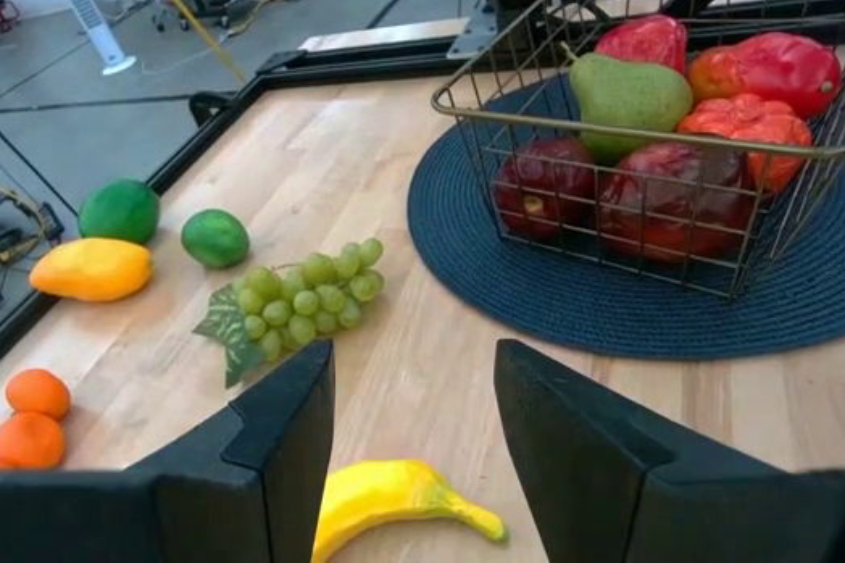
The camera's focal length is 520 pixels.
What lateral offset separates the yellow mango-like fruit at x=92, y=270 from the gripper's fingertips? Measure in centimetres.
25.5cm to the left.

